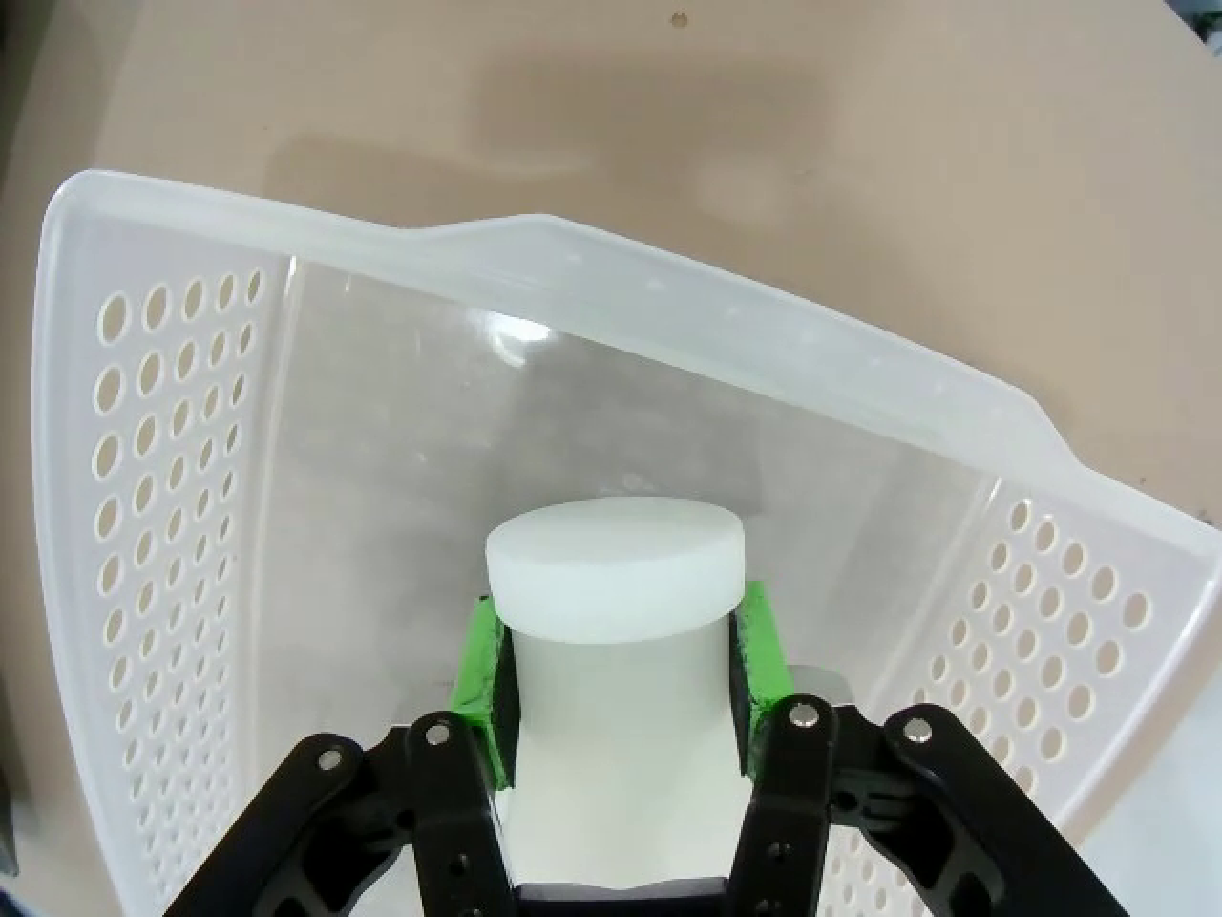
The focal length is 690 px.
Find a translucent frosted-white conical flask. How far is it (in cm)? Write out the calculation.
Pixel: (617, 556)
Edge pixels: (521, 695), (725, 690)
Size in the image = √((725 - 521)² + (695 - 690)²) = 204 px
Real size ≈ 4.0 cm
Distance from the camera = focal length × real size / size in the image = 690 × 4.0 / 204 = 13.5 cm
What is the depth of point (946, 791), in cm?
8.1
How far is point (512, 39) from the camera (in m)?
0.13
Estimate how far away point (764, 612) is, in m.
0.14
